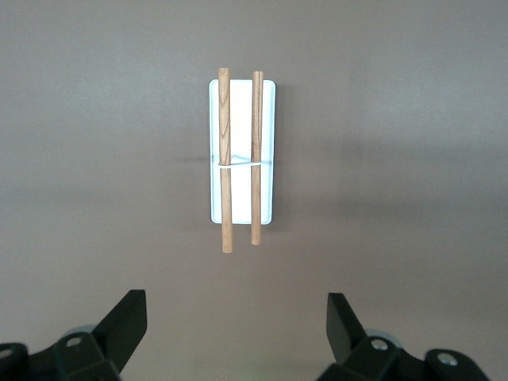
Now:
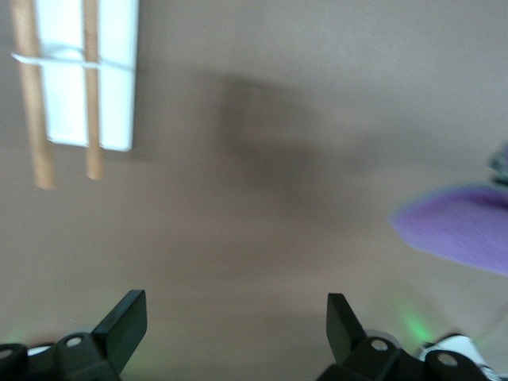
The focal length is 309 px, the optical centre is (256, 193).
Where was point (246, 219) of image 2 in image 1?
[372, 276]
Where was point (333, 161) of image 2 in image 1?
[449, 212]
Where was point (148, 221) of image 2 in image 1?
[285, 284]
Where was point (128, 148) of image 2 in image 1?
[270, 222]
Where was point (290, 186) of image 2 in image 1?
[410, 240]
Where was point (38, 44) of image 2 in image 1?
[230, 156]
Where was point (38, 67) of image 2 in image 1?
[229, 169]
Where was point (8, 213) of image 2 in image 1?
[184, 282]
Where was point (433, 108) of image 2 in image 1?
out of view
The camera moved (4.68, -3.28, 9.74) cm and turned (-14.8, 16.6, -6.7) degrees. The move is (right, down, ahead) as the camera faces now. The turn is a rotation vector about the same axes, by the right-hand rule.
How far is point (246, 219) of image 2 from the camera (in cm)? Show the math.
In image 1: (372, 276)
Lens distortion: small
Without the rotation = (372, 276) rotated by (14.8, -16.6, 6.7) degrees = (270, 198)
Disparity in x = 270 - 246 = 24 px
Pixels from centre = 270 - 256 = 14 px
Depth = (focal length × move right - pixels from centre × move ahead) / disparity = (309 × 4.68 - 14 × 9.74) / 24 = (1446.12 - 136.36) / 24 = 1309.76 / 24 = 54.6 cm
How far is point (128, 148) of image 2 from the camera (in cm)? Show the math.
In image 1: (270, 222)
Lens distortion: small
Without the rotation = (270, 222) rotated by (14.8, -16.6, 6.7) degrees = (179, 137)
Disparity in x = 179 - 128 = 51 px
Pixels from centre = 179 - 256 = -77 px
Depth = (focal length × move right - pixels from centre × move ahead) / disparity = (309 × 4.68 - (-77) × 9.74) / 51 = (1446.12 - (-749.98)) / 51 = 2196.1 / 51 = 43.1 cm
